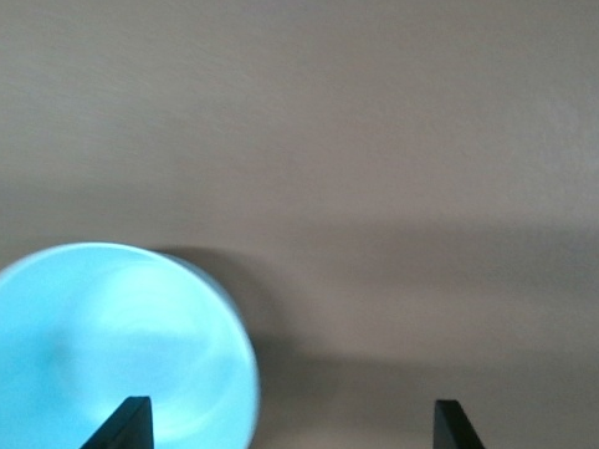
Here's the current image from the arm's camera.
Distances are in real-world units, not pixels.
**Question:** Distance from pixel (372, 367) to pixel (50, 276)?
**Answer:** 15.0 centimeters

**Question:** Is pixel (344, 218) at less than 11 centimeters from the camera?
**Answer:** nope

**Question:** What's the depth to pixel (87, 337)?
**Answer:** 23.4 centimeters

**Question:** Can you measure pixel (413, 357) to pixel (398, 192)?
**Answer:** 8.1 centimeters

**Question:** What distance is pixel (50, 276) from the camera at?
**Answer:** 20.7 centimeters

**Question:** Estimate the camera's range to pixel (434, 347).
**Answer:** 22.8 centimeters

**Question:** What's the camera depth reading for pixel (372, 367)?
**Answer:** 23.1 centimeters

